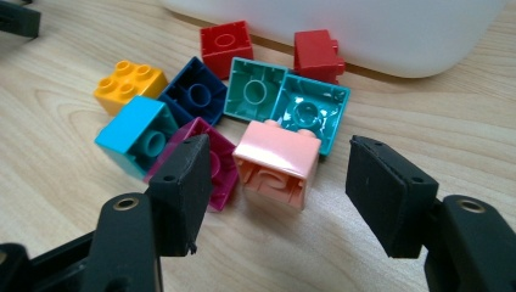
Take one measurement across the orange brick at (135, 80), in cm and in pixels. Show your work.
True size ≈ 4.0 cm
Opposite edges: (96, 97), (160, 70)
Size in pixels = sqrt((160 - 96)^2 + (97 - 70)^2) = 69 px
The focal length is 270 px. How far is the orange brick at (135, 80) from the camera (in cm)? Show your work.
Depth = focal length * true size / size in pixels = 270 * 4.0 / 69 = 15.7 cm
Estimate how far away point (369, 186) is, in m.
0.09
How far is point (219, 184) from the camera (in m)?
0.13
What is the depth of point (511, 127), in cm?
13.7
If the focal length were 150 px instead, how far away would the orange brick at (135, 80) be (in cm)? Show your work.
Depth = focal length * true size / size in pixels = 150 * 4.0 / 69 = 8.7 cm
